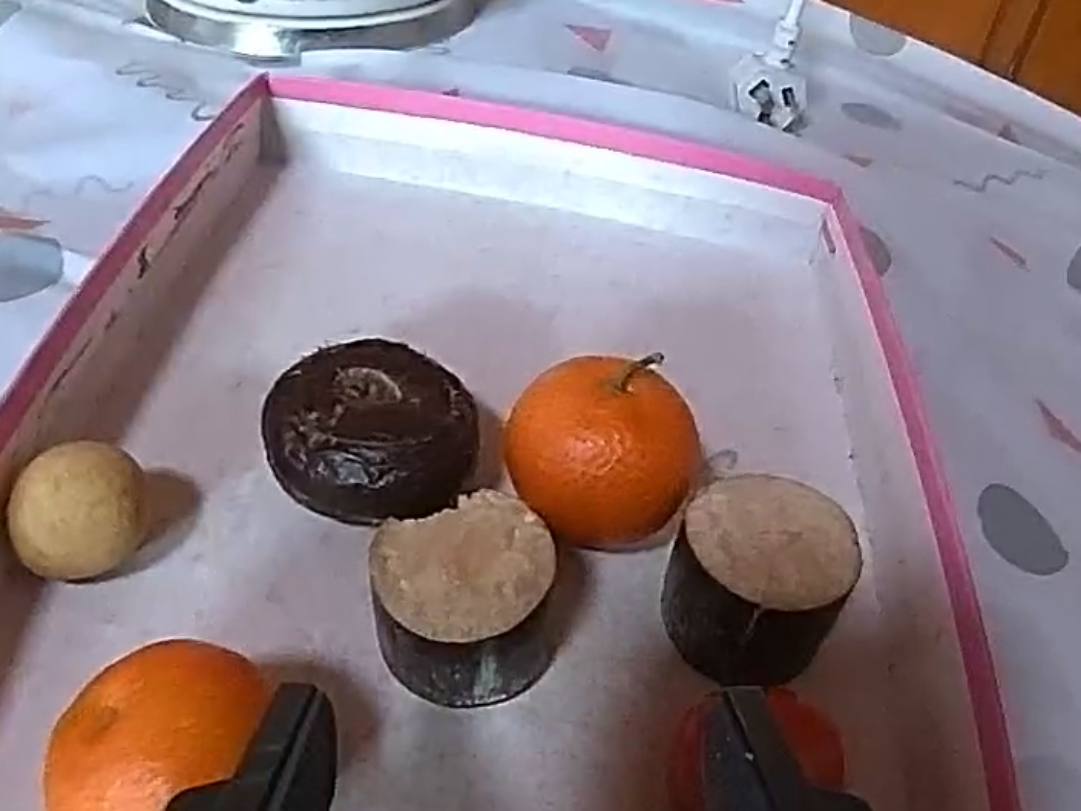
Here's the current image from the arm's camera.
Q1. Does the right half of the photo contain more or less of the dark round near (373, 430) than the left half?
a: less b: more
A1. a

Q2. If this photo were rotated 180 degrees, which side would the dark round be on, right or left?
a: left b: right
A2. b

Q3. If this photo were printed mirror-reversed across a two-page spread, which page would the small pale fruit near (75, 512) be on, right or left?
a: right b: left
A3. a

